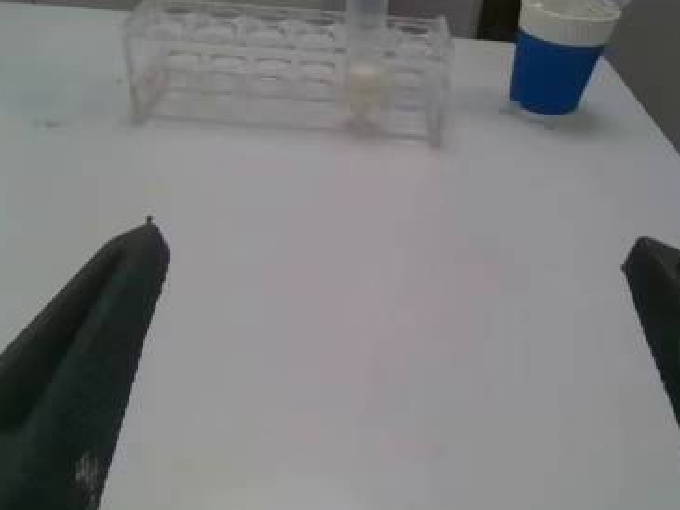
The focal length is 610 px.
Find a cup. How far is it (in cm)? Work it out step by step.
Pixel: (567, 17)
Opposite edges: (516, 47), (596, 59)
Apparent size = √((596 − 516)² + (59 − 47)²) = 81 px
Real size ≈ 6.2 cm
Distance = focal length × real size ÷ apparent size = 610 × 6.2 ÷ 81 = 46.7 cm
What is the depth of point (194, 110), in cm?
48.3
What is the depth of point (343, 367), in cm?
29.6
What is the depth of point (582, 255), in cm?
37.6
